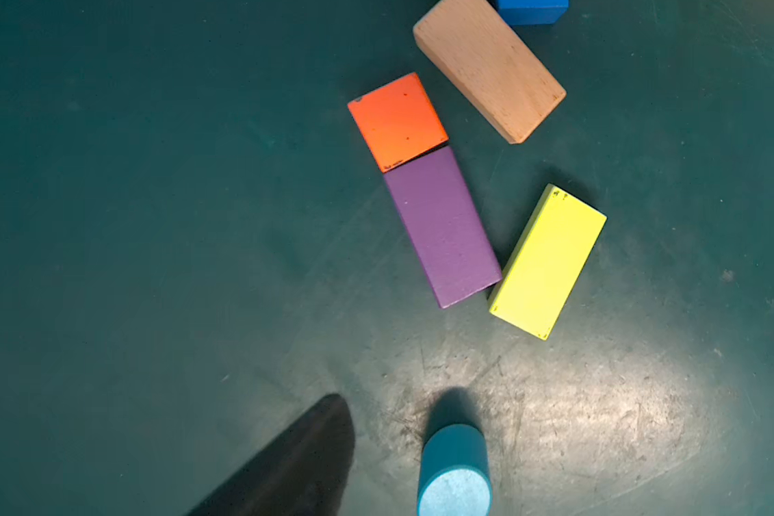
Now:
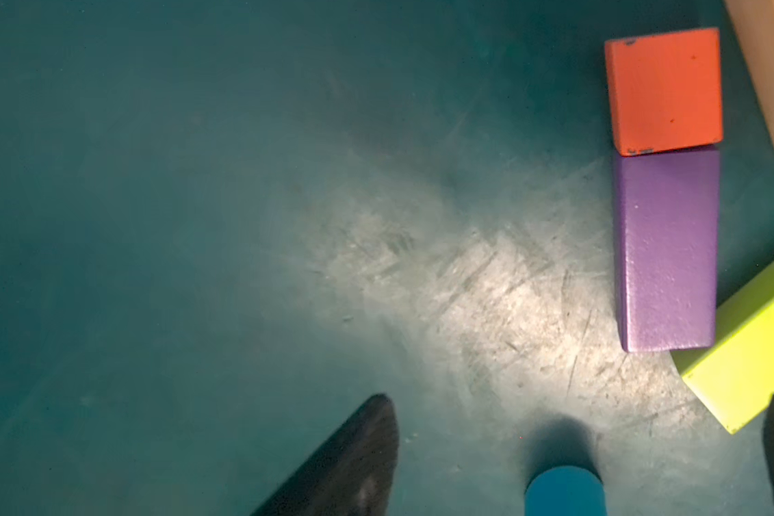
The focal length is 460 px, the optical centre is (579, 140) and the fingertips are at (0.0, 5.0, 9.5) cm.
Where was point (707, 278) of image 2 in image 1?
[478, 233]
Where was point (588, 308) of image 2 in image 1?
[415, 296]
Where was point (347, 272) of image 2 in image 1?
[221, 338]
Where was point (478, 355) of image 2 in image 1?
[342, 365]
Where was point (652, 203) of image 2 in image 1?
[416, 197]
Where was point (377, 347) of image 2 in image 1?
[261, 389]
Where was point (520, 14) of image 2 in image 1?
[287, 109]
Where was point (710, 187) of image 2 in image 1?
[453, 171]
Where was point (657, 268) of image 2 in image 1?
[438, 239]
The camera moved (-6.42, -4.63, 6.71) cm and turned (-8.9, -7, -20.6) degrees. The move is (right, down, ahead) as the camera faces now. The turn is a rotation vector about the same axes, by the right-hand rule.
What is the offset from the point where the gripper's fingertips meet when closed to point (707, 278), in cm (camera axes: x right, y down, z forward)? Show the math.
In image 1: (478, 233)
Lens distortion: small
With the camera's turn undone = (478, 233) rotated by (8.9, 7, 20.6) degrees = (523, 131)
Shift in x = 523 - 707 = -184 px
Pixels from centre = 523 - 579 = -56 px
Depth = (focal length * move right - pixels from centre * move ahead) / shift = (460 * (-6.42) - (-56) * 6.71) / (-184) = (-2953.2 - (-375.76)) / (-184) = -2577.44 / (-184) = 14.0 cm
Right of the camera: about 3.9 cm
Down from the camera: about 3.9 cm
Offset = (right, down, depth) - fingertips = (3.9, 3.9, 14.0) - (0.0, 5.0, 9.5) = (3.9, -1.1, 4.5) cm
Would closing now pinch that exact spot? no
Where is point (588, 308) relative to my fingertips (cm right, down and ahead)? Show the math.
In image 1: (415, 296)
Lens distortion: small
With the camera's turn undone = (415, 296) rotated by (8.9, 7, 20.6) degrees = (450, 164)
Shift in y = 164 - 308 = -144 px
Pixels from centre = 164 - 140 = 24 px
Depth = (focal length * move down - pixels from centre * move ahead) / shift = (460 * (-4.63) - 24 * 6.71) / (-144) = (-2129.8 - 161.04) / (-144) = -2290.84 / (-144) = 15.9 cm
Right of the camera: about 0.3 cm
Down from the camera: about 5.4 cm
Offset = (right, down, depth) - fingertips = (0.3, 5.4, 15.9) - (0.0, 5.0, 9.5) = (0.3, 0.4, 6.4) cm
Would closing now pinch that exact spot? no
